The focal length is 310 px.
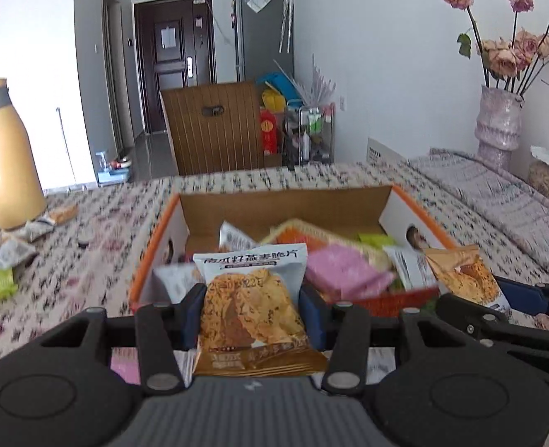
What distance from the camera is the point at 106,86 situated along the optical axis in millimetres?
2719

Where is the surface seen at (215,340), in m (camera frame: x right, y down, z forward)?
(-0.023, 0.048, 0.119)

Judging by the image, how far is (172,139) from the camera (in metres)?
1.060

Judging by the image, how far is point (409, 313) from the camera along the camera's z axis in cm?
9.5

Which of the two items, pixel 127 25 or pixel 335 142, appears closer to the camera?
pixel 335 142

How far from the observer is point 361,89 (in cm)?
157.3

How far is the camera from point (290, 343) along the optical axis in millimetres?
119

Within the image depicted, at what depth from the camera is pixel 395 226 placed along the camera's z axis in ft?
1.389

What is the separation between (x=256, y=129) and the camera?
120.1 cm

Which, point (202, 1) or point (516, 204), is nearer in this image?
point (516, 204)

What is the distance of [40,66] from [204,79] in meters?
2.626

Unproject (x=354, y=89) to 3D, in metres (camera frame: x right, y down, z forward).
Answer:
(0.475, -0.774, 1.652)

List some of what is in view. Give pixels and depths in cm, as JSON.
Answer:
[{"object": "crinkly orange-and-white foil oat-crisp packet", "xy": [256, 302], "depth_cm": 13.0}, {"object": "orange-rimmed cardboard box", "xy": [285, 207], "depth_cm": 44.2}]

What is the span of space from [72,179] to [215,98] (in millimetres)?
2057

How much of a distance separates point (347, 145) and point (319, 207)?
1.551 metres

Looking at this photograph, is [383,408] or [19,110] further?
[19,110]

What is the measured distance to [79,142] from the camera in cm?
225.0

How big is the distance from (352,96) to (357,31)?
1.302ft
